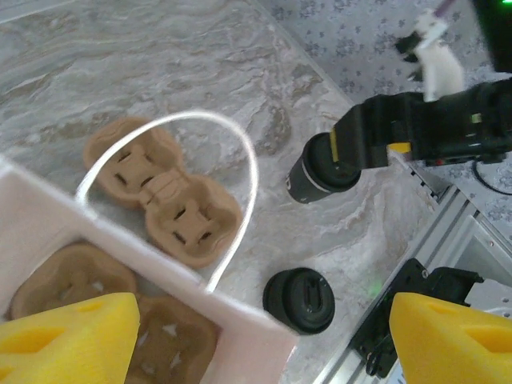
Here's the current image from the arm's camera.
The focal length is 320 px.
Operator: With the camera looking straight north, which compass direction, east or west, leads from the black lid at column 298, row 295 toward the brown pulp cup carrier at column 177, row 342?
Robot: West.
Operator: Suppose the picture is reflected across a vertical line. Would the brown pulp cup carrier then sit to the right or left of the black lid?
Robot: Right.
